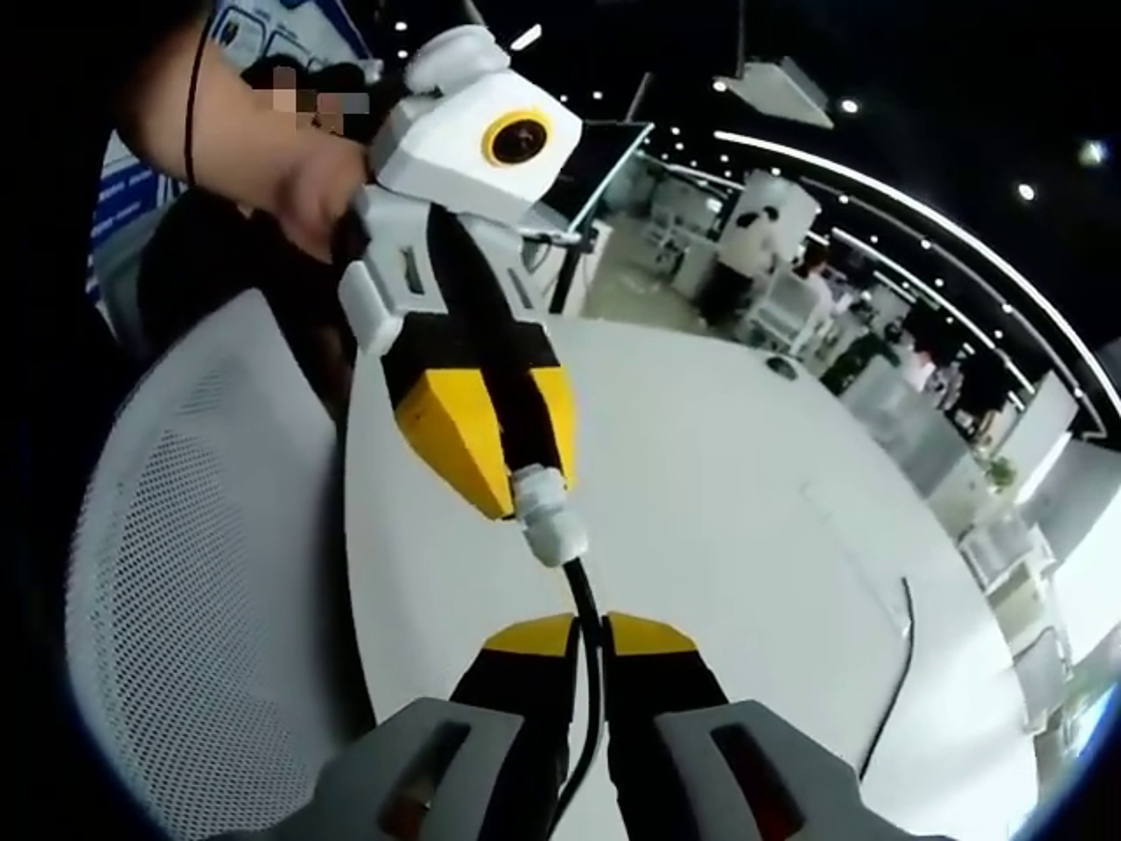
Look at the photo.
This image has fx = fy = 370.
- the gland tip-to-tip length: 3 cm
